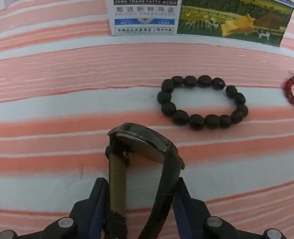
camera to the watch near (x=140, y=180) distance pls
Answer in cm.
12.8
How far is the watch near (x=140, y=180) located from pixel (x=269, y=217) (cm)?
9.6
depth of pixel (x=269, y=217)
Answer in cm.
11.2
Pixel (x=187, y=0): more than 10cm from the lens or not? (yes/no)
Yes
